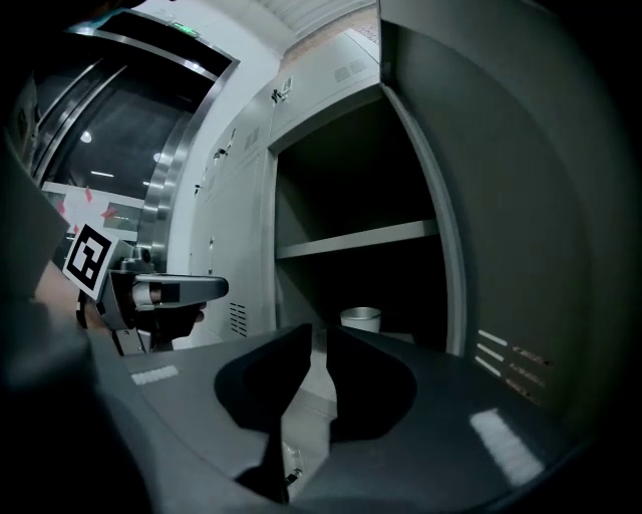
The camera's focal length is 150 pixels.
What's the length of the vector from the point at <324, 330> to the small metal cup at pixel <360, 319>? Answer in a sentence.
The straight-line distance between the point at <324, 330> and the small metal cup at pixel <360, 319> is 7.4 inches.
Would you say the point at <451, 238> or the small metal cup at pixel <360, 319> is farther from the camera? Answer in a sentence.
Depth comparison of the point at <451, 238> and the small metal cup at pixel <360, 319>: the farther is the small metal cup at pixel <360, 319>.
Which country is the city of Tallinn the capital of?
Estonia
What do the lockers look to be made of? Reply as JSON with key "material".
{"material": "metal"}
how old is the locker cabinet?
Can't tell from the photo.
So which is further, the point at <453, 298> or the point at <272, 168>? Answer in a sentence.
For the point at <453, 298> versus the point at <272, 168>, the deeper object is the point at <272, 168>.
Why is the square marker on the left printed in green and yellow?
It isn't green and yellow, the square marker is black and white.
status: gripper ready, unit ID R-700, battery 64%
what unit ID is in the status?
The unit ID is R-700.
